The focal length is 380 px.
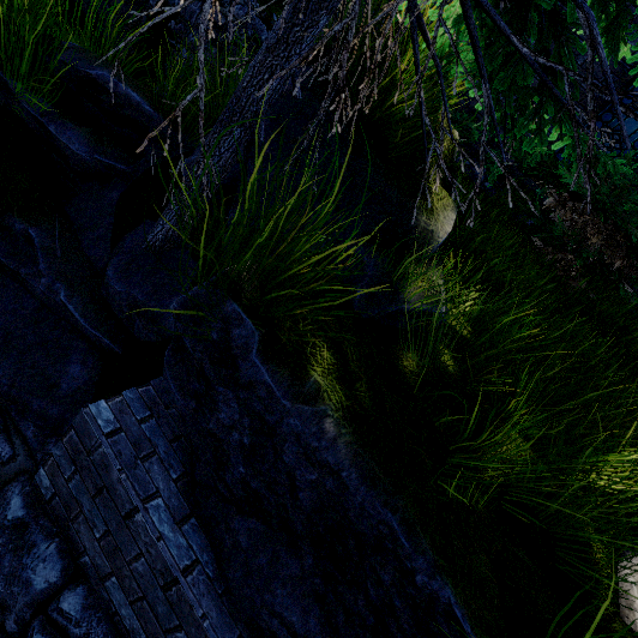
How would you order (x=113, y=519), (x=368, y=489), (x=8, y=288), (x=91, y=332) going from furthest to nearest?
(x=8, y=288)
(x=91, y=332)
(x=113, y=519)
(x=368, y=489)

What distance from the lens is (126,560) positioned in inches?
77.9

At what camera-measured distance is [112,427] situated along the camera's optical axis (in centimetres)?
196

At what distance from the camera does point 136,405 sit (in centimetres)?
211

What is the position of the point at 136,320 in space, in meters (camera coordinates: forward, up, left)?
(2.69, -0.01, 1.33)

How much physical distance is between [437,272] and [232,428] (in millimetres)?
1842

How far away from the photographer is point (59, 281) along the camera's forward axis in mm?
2759

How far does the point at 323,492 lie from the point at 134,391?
3.95 ft

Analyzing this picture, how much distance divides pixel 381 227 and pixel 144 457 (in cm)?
210

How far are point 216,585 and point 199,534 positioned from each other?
237 mm

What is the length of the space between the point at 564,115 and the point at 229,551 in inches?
123

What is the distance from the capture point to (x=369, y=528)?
1693 millimetres

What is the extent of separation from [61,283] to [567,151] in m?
3.78

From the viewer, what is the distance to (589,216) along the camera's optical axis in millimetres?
4234

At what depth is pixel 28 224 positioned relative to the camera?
9.42 ft

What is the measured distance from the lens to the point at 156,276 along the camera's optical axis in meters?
2.75

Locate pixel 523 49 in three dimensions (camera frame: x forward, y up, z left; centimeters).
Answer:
(149, 104, -78)

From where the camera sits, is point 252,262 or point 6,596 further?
point 6,596

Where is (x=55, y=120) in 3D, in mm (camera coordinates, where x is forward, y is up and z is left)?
(3097, 1713, 2276)

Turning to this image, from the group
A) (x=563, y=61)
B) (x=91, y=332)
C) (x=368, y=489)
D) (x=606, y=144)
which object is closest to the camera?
(x=368, y=489)

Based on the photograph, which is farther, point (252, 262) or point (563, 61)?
point (563, 61)

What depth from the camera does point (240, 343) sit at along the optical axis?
1816 millimetres

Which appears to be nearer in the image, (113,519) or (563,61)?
(113,519)
